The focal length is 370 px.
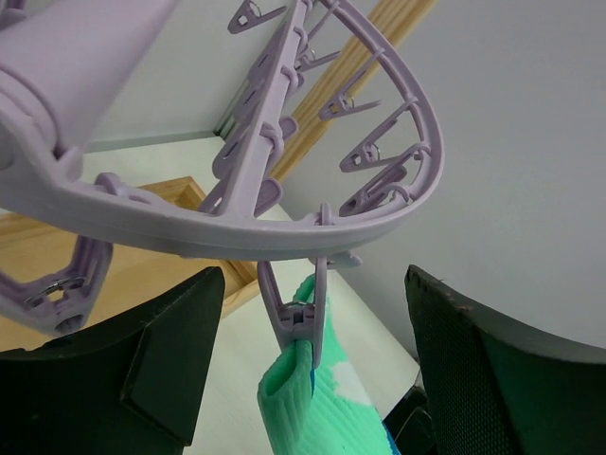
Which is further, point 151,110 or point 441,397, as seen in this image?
point 151,110

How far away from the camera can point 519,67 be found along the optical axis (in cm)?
60.5

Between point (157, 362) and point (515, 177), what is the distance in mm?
706

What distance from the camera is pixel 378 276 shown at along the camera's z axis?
83.4 cm

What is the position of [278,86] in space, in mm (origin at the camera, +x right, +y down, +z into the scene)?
(-12, -61, 158)

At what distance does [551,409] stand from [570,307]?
76.5 cm

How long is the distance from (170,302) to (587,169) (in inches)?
28.06

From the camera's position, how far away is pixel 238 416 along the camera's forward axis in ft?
1.609

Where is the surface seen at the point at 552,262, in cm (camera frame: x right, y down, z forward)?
(44.3, 6.2, 66.2)

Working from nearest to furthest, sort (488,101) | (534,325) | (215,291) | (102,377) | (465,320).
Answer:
(102,377)
(465,320)
(215,291)
(488,101)
(534,325)

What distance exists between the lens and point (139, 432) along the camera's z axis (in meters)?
0.081

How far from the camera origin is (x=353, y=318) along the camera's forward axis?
0.772 meters

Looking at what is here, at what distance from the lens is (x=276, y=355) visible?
59.0cm

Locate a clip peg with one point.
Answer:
(301, 308)

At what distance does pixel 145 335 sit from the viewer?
0.273ft

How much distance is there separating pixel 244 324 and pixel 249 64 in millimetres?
547

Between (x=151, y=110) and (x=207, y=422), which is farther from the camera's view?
(x=151, y=110)

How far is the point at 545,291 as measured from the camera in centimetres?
68.1
